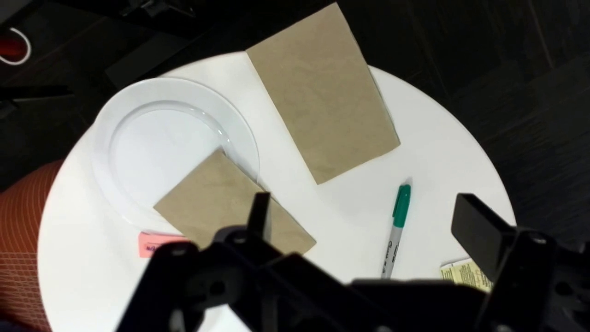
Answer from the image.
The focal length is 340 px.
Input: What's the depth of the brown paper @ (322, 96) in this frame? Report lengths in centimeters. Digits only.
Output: 35.4
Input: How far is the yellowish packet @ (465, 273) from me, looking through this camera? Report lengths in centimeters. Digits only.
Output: 42.0
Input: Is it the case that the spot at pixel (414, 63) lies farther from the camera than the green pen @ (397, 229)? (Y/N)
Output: Y
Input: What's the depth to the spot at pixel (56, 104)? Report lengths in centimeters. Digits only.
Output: 107.1
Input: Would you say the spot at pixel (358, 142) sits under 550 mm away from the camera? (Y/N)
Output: Y
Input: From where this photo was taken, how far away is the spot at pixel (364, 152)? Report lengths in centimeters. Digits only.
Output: 37.2
